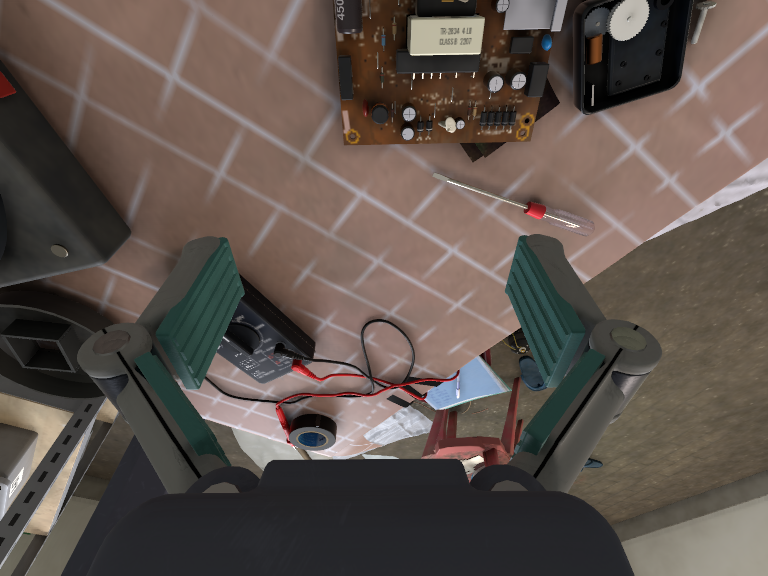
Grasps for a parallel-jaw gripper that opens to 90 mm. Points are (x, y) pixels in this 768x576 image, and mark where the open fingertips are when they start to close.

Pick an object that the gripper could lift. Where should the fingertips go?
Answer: [[295, 412], [344, 434]]

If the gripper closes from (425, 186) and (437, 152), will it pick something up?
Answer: No

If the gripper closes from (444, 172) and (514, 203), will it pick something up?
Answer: No

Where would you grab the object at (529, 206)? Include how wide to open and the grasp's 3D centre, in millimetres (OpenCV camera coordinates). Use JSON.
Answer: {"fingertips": [[478, 205], [496, 175]], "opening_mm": 26, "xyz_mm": [76, -71, 282]}

